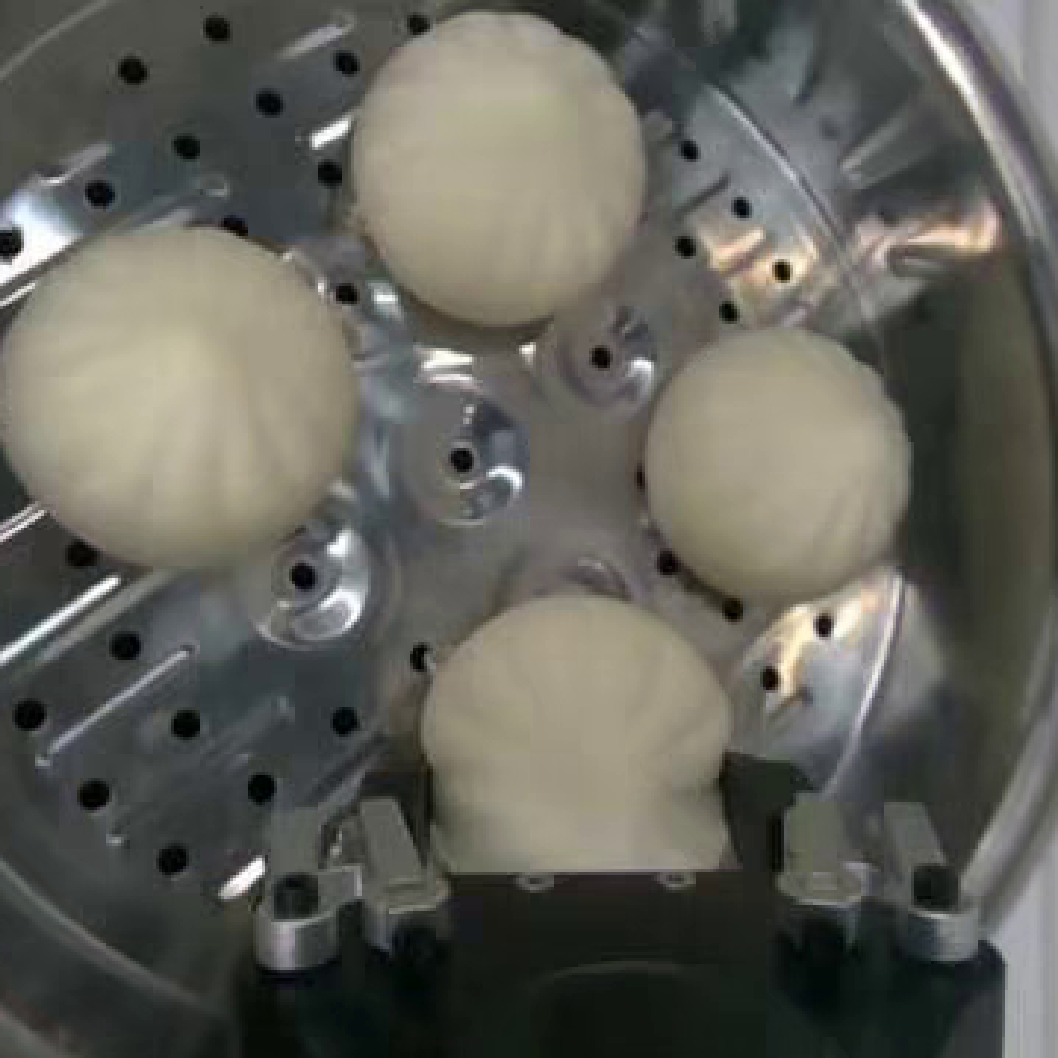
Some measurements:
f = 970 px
What width must the gripper clear to close on the others?
Answer:
2.7 in
